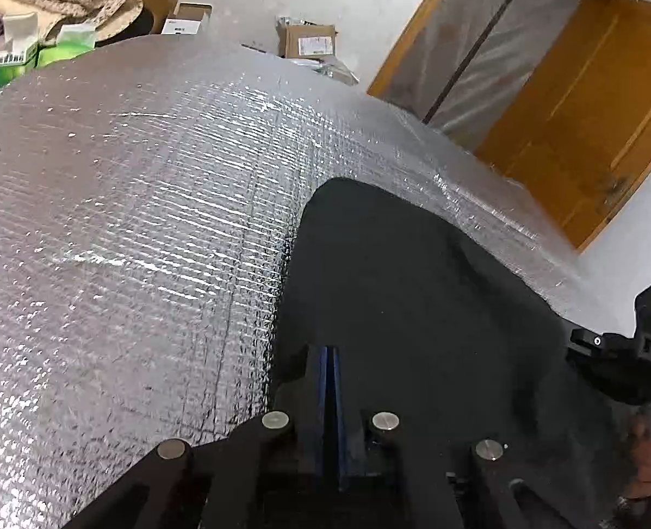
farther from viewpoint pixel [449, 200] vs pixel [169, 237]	pixel [449, 200]
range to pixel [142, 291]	127 mm
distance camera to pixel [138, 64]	280 mm
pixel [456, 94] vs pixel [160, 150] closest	pixel [160, 150]
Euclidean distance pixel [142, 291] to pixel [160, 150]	116 mm
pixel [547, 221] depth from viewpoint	659 mm
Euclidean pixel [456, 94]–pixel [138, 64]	1777 mm
